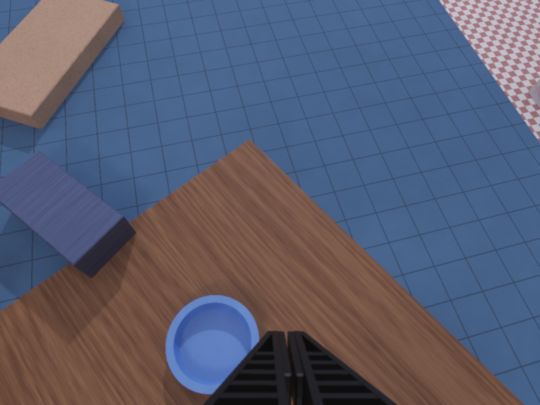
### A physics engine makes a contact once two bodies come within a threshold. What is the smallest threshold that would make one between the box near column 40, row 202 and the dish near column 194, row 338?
6.0 cm

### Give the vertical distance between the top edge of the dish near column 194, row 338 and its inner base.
1.0 cm

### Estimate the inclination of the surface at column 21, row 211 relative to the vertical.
90°

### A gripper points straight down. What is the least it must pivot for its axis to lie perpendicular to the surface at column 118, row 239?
90°

